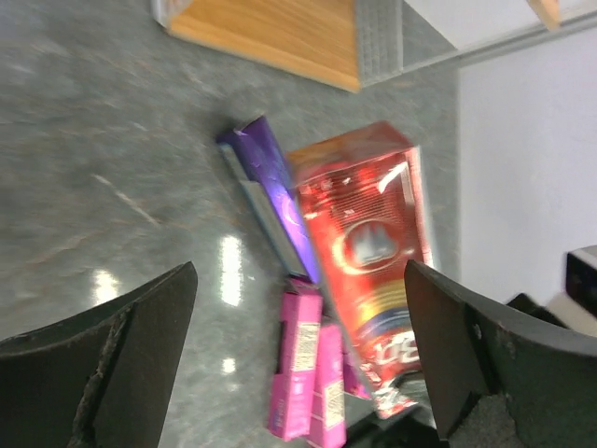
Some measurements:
From the fingertips, the distance to the pink box @ (289,422) comes to 31.9 cm.
The gap from the gripper tips to the purple box @ (266,182) is around 22.1 cm.
